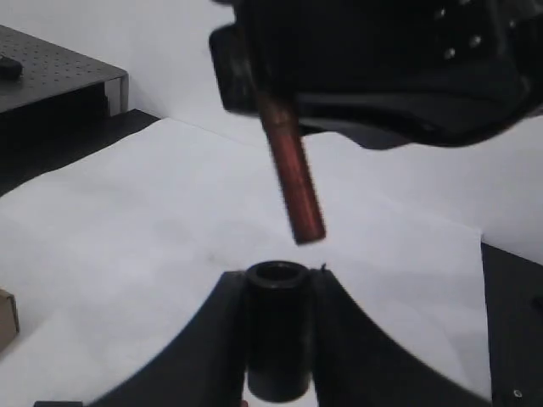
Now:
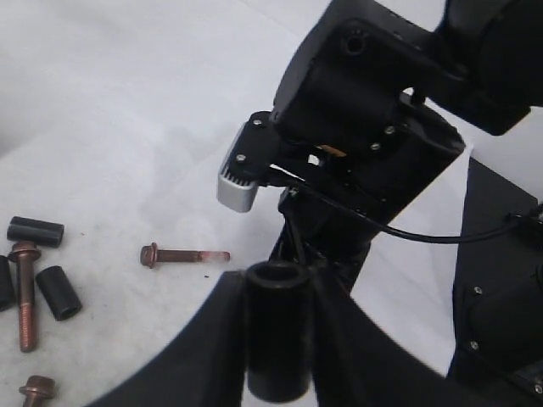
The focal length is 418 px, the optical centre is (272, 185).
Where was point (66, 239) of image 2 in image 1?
out of view
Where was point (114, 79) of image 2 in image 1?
[124, 239]
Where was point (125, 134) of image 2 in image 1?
[136, 292]
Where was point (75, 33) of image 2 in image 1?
[87, 204]
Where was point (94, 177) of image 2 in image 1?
[108, 344]
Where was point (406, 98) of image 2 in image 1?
moved
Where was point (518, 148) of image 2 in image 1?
[525, 226]
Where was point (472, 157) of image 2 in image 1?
[483, 242]
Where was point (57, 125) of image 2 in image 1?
[72, 298]
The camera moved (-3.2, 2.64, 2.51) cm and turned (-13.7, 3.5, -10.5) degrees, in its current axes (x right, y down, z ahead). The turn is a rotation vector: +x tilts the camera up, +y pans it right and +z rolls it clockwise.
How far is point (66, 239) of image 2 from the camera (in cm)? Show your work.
Match in image 1: out of view, so can't triangulate
Depth ≈ 31.7 cm
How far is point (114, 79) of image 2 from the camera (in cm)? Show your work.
Match in image 1: (124, 239)
Lens distortion: small
Corrected for the turn = (124, 239) rotated by (13.7, -3.5, 10.5) degrees = (95, 108)
Disparity in y = 108 - 79 = 29 px
Pixels from centre = 108 - 185 = -77 px
Depth = (focal length · move down - pixels from centre · move ahead) / disparity = (418 · 2.64 - (-77) · 2.51) / 29 = (1103.52 - (-193.27)) / 29 = 1296.79 / 29 = 44.7 cm
